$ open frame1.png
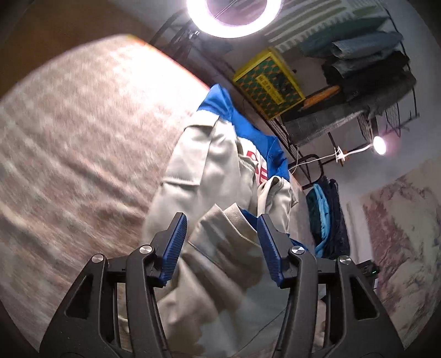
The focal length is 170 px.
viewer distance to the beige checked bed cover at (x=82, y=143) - 14.9 cm
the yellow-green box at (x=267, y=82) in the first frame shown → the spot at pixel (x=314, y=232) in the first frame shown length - 74.8 cm
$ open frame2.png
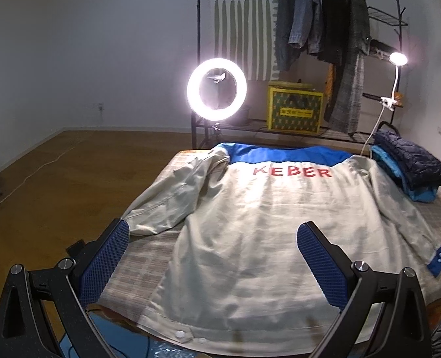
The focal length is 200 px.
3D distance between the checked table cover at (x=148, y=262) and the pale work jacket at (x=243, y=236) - 21.3 cm
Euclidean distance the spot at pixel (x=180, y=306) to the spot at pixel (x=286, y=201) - 35.8 cm
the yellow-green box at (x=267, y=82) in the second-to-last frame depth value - 77.5 cm
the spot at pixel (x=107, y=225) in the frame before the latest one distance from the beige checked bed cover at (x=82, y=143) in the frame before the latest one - 10.1 cm
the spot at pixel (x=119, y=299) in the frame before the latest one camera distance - 11.1 cm
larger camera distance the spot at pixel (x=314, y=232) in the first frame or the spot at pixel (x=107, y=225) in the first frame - the spot at pixel (x=314, y=232) in the first frame
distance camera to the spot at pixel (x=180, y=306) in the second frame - 29.2 cm
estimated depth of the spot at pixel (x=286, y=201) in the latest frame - 50.9 cm
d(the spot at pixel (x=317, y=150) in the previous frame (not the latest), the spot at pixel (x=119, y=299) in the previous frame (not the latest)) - 179.2 cm
